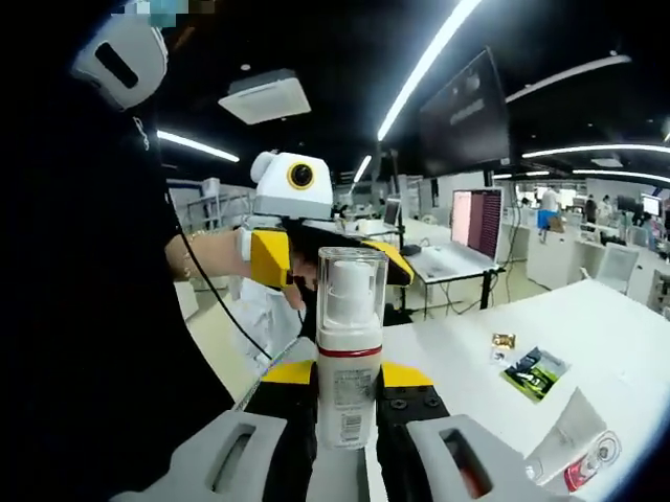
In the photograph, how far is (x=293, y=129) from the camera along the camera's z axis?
143.74 inches

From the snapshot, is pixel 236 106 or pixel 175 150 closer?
pixel 236 106

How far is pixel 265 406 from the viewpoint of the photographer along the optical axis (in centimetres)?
6.2

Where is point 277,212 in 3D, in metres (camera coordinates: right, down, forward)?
(-0.065, -0.044, 0.193)

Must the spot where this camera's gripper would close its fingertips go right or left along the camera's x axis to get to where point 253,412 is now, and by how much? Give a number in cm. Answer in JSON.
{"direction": "left", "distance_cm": 4.4}

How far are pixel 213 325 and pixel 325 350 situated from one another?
9.776 ft

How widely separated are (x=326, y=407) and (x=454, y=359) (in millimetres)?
436

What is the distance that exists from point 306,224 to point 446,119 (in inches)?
30.00

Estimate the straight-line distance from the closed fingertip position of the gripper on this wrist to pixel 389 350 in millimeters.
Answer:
410

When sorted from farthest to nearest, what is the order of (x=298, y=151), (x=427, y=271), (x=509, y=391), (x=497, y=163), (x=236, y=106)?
(x=298, y=151)
(x=236, y=106)
(x=427, y=271)
(x=497, y=163)
(x=509, y=391)

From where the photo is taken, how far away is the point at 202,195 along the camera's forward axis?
16.556 feet

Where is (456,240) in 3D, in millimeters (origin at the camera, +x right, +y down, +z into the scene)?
(454, -88, 849)

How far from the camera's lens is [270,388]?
0.244ft

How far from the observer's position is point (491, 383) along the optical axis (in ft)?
1.045

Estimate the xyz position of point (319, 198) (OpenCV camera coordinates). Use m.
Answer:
(-0.028, -0.061, 0.208)

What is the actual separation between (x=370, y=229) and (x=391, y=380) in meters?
1.585

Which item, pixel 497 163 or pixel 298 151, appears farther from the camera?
pixel 298 151

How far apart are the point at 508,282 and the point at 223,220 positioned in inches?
249.74

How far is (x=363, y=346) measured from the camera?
3.46 inches

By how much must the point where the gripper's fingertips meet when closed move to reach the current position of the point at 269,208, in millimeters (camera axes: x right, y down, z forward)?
(-84, -103, 62)

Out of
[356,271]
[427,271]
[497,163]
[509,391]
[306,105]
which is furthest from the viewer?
[306,105]

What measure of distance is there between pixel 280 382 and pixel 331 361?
2.4 cm

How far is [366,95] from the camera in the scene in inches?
104.02

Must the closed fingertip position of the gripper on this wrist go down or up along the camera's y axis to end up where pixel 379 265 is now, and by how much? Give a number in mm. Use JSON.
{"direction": "up", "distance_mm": 54}

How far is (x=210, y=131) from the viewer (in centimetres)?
290.6

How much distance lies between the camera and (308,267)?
21.2 centimetres

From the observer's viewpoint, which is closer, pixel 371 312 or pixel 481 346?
pixel 371 312
